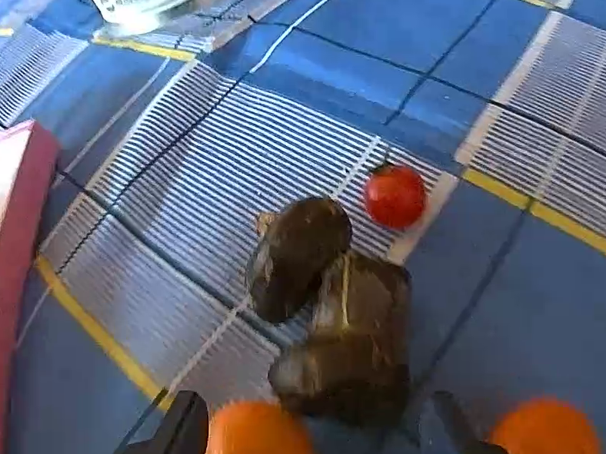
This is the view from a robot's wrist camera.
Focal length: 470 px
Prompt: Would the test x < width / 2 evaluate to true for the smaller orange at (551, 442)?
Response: no

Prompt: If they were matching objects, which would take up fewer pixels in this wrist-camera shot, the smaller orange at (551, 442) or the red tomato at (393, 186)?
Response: the red tomato

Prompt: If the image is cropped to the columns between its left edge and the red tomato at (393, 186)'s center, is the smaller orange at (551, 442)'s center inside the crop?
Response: no

